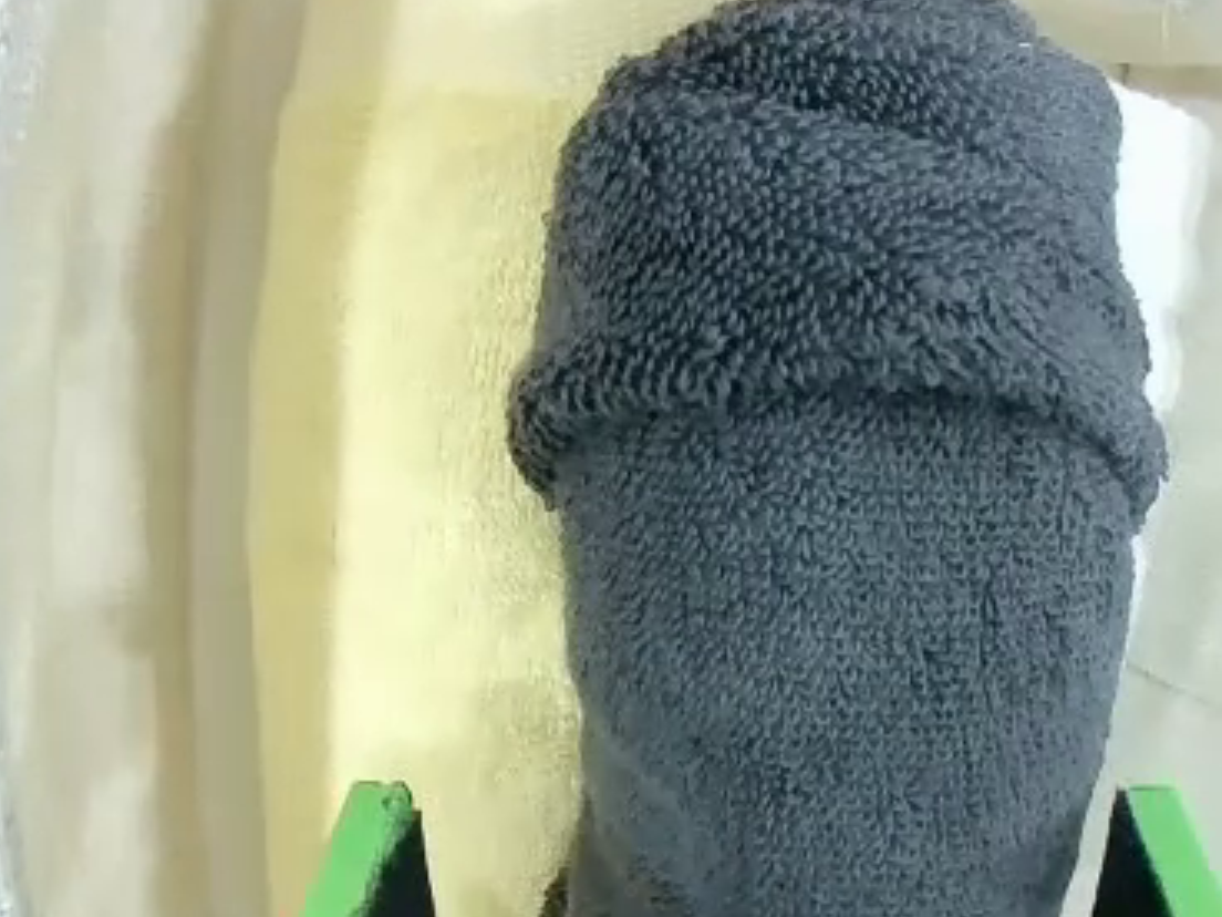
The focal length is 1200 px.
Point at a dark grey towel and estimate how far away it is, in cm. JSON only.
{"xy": [831, 699], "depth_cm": 11.7}
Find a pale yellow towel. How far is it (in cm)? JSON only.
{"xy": [403, 363], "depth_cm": 16.4}
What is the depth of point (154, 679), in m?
0.231
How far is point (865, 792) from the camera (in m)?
0.119
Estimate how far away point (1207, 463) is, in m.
0.250
